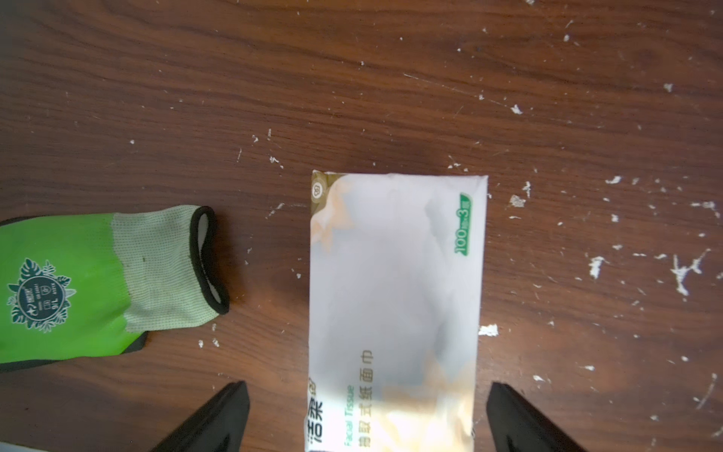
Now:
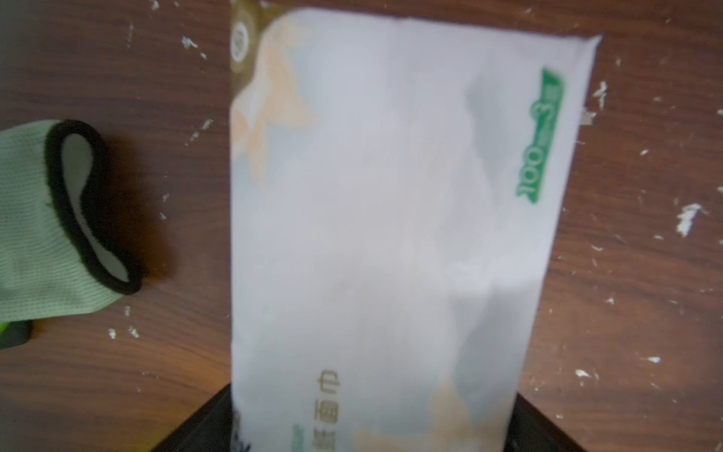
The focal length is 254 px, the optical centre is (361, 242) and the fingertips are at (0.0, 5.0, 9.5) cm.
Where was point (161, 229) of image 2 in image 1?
[243, 271]
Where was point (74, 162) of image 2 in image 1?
[202, 230]
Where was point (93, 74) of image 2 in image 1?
[214, 177]
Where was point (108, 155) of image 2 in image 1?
[216, 224]
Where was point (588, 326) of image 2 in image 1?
[537, 342]
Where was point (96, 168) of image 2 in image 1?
[209, 233]
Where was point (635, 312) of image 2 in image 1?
[570, 332]
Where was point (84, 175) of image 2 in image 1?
[203, 237]
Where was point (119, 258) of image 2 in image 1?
[216, 290]
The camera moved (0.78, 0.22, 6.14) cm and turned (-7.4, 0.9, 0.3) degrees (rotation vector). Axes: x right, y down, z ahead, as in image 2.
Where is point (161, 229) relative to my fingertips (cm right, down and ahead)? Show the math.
In image 1: (243, 271)
Lens distortion: small
Corrected for the turn = (243, 271) rotated by (7.4, -0.9, -0.3) degrees = (239, 239)
Shift in x = 239 - 161 = 78 px
Pixels from centre = 239 - 361 = -122 px
Depth = (focal length × move right - pixels from centre × move ahead) / shift = (254 × 0.78 - (-122) × 6.14) / 78 = (198.12 - (-749.08)) / 78 = 947.2 / 78 = 12.1 cm
Right of the camera = (x - centre x) × depth / focal length = (161 - 361) × 12.1 / 254 = -9.5 cm
Down from the camera = (y - centre y) × depth / focal length = (229 - 242) × 12.1 / 254 = -0.6 cm
From the fingertips = (right, down, depth) - fingertips = (-9.5, -0.6, 12.1) - (0.0, 5.0, 9.5) = (-9.5, -5.6, 2.6) cm
Would the fingertips close on that exact spot? no
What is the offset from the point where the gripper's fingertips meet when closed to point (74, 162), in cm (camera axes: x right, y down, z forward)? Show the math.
In image 1: (202, 230)
Lens distortion: small
Corrected for the turn = (202, 230) rotated by (7.4, -0.9, -0.3) degrees = (194, 197)
Shift in x = 194 - 74 = 120 px
Pixels from centre = 194 - 361 = -167 px
Depth = (focal length × move right - pixels from centre × move ahead) / shift = (254 × 0.78 - (-167) × 6.14) / 120 = (198.12 - (-1025.38)) / 120 = 1223.5 / 120 = 10.2 cm
Right of the camera = (x - centre x) × depth / focal length = (74 - 361) × 10.2 / 254 = -11.5 cm
Down from the camera = (y - centre y) × depth / focal length = (162 - 242) × 10.2 / 254 = -3.2 cm
From the fingertips = (right, down, depth) - fingertips = (-11.5, -3.2, 10.2) - (0.0, 5.0, 9.5) = (-11.5, -8.2, 0.7) cm
Would the fingertips close on that exact spot? no
